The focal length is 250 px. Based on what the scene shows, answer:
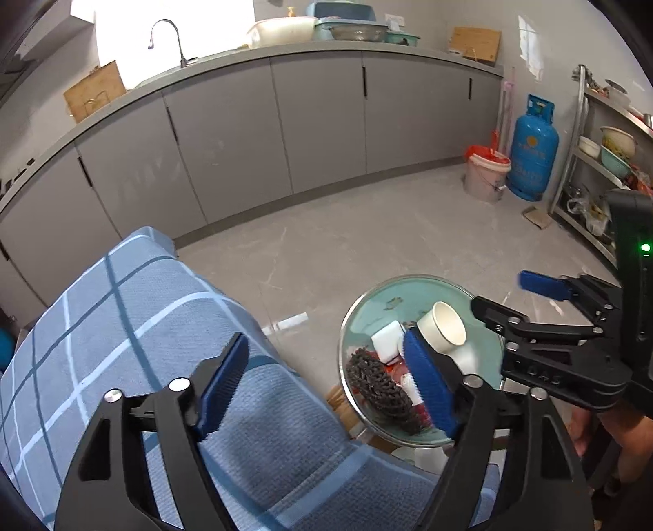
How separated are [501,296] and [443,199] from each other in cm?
65.5

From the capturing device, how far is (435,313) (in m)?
0.318

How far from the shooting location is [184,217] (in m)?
1.003

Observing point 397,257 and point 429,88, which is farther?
point 429,88

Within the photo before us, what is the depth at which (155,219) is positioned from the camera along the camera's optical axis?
36.80 inches

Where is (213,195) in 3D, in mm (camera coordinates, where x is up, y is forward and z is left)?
(321, 1003, 484)

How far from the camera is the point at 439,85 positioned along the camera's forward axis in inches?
40.42

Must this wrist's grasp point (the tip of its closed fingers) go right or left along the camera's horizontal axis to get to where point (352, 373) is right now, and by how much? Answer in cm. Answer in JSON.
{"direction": "right", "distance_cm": 3.2}

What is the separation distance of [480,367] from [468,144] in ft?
5.565

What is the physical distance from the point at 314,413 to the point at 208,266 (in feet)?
3.245

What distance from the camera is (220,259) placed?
103.1 centimetres

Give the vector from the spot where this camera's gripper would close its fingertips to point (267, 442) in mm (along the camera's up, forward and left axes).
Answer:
(-78, 1, 36)

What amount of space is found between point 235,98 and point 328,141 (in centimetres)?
47.3

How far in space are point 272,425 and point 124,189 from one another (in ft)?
3.642

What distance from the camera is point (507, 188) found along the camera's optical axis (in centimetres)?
127.7

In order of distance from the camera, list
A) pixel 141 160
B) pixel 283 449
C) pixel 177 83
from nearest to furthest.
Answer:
pixel 283 449 < pixel 177 83 < pixel 141 160

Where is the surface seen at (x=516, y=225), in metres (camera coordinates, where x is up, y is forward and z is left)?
(0.221, 1.020, -1.005)

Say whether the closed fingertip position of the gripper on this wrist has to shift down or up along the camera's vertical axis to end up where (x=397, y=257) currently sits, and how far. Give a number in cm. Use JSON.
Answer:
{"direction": "up", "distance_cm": 7.7}

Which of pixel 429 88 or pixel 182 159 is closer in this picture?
pixel 182 159

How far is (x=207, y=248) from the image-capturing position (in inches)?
42.92

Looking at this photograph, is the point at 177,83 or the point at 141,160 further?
the point at 141,160

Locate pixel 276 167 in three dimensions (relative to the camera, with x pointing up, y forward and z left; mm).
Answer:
(450, 1052, 209)

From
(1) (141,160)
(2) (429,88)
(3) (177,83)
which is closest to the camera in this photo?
(3) (177,83)

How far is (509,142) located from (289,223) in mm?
1675

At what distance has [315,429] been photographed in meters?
0.140

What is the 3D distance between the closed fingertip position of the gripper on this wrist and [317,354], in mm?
615

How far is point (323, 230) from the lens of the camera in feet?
3.583
